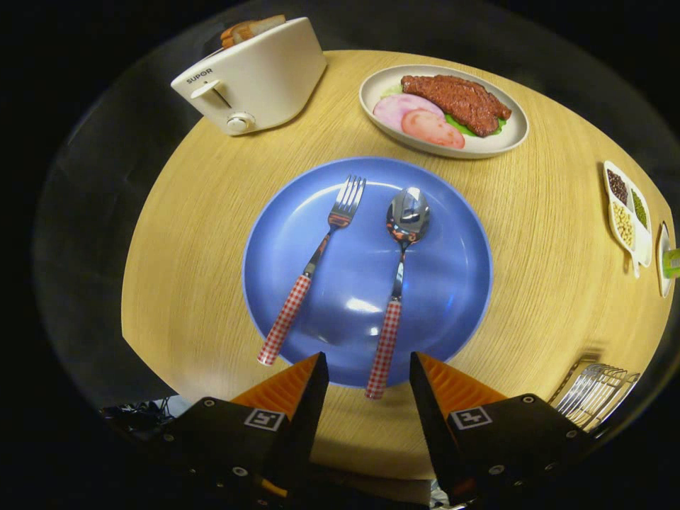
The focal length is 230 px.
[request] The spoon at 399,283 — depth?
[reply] 0.188 m
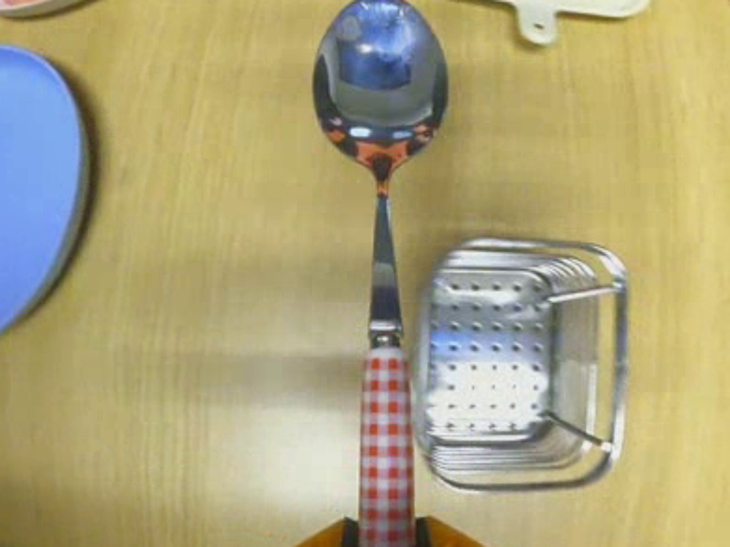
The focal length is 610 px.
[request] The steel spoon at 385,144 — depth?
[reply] 0.184 m
